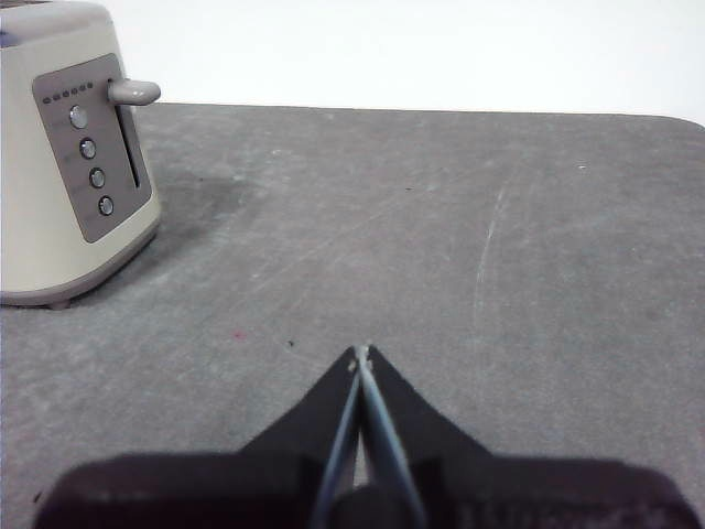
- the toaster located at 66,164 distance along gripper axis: 0.210 m
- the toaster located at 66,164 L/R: left
